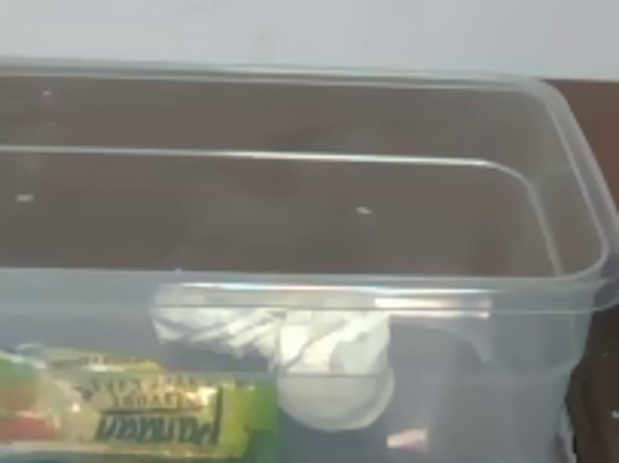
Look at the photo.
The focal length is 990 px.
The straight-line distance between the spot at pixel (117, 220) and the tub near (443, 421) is 16.4 centimeters.
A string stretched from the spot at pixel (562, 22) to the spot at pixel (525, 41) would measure 2.4 centimeters.
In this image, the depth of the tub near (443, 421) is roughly 27.2 centimeters.
